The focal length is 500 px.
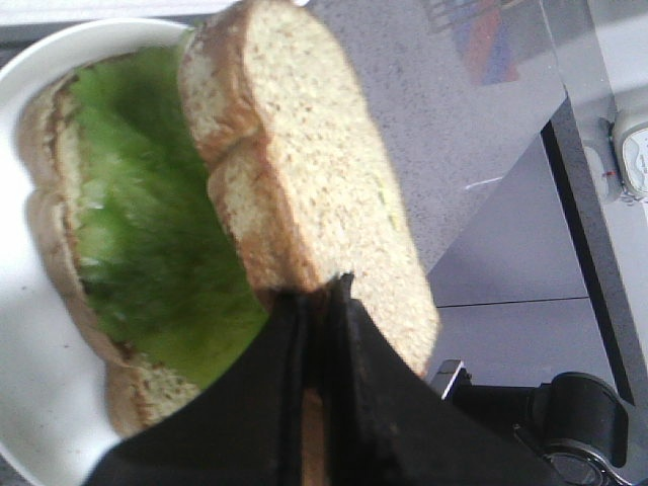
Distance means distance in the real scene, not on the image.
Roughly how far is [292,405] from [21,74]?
13.4 centimetres

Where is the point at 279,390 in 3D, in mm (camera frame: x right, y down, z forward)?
(-7, 26, 76)

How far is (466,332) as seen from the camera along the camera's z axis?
1.16 meters

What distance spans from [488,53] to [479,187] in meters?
0.19

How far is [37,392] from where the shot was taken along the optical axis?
149mm

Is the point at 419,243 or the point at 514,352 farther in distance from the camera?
the point at 514,352

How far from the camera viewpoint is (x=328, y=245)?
0.13 meters

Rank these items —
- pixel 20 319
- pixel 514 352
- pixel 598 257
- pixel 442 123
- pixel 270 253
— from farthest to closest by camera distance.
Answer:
pixel 514 352 > pixel 598 257 > pixel 442 123 > pixel 20 319 > pixel 270 253

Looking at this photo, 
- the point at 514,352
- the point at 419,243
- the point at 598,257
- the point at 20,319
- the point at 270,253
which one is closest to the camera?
the point at 270,253

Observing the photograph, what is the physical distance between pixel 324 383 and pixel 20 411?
91 mm

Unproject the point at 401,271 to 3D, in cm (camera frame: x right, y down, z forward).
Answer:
(2.6, 1.7, 16.8)

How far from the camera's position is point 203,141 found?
4.75 inches

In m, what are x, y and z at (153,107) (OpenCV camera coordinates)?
(-0.054, -0.036, 0.157)

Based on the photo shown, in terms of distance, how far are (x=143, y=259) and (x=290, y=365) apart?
0.09 metres

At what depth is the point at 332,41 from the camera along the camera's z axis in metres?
0.16

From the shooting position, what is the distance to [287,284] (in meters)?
0.12

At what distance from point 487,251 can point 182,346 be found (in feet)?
3.22

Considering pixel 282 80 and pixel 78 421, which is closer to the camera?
pixel 282 80

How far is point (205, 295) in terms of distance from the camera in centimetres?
16.1

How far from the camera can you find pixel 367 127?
16.9 cm

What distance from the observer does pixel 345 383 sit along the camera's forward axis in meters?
0.09

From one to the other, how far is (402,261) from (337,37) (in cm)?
20.4

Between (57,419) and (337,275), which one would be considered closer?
(337,275)
